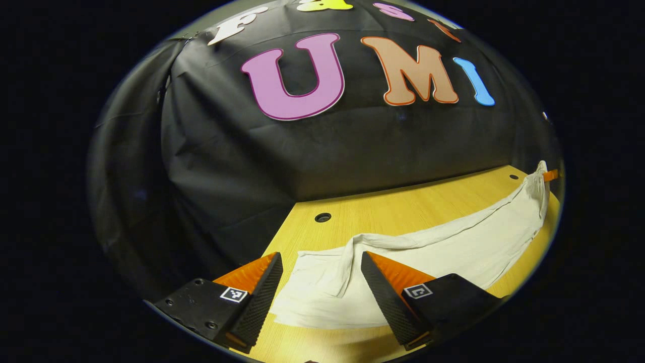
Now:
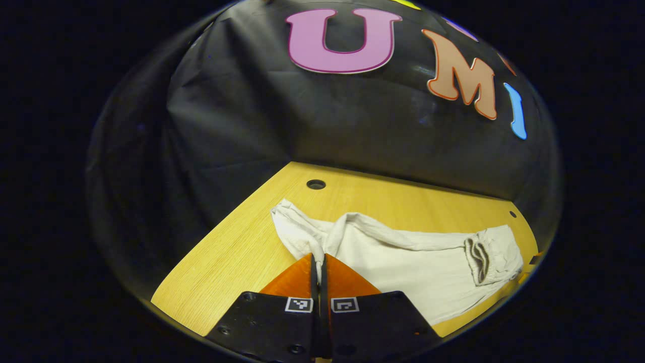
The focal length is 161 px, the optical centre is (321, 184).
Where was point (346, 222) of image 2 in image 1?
[354, 243]
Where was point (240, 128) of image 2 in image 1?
[242, 185]
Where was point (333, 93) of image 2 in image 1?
[309, 136]
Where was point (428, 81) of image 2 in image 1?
[384, 96]
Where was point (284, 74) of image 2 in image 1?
[264, 129]
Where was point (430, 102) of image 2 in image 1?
[393, 113]
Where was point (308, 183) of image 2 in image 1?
[316, 218]
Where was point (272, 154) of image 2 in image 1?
[278, 201]
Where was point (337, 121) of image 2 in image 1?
[321, 158]
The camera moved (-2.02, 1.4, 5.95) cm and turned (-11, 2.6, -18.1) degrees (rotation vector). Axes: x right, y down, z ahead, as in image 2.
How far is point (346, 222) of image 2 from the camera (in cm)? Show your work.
In image 1: (354, 243)
Lens distortion: too large to triangulate
Depth by eye ≈ 25.9 cm
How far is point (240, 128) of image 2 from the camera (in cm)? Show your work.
In image 1: (242, 185)
Lens distortion: too large to triangulate
Depth by eye ≈ 42.3 cm
